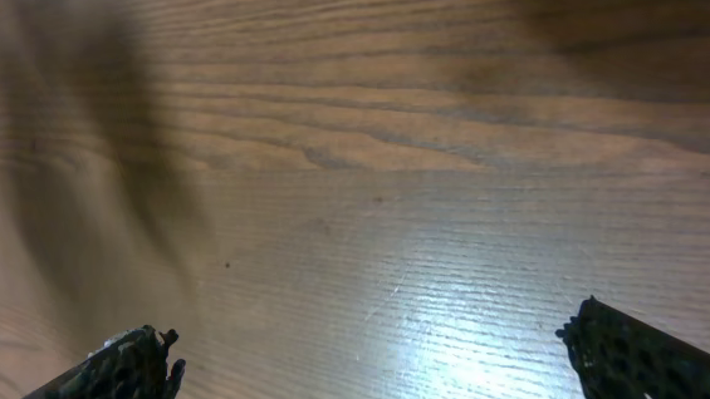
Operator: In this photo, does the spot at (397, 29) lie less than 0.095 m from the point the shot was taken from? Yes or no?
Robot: no
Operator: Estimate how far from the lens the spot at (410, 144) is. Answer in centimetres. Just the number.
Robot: 21.5
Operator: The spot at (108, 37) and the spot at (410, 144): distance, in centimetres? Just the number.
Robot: 26.6
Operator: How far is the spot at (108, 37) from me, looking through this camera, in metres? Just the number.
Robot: 0.319
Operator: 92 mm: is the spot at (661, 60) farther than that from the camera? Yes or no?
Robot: yes
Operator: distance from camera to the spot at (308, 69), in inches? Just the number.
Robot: 9.4
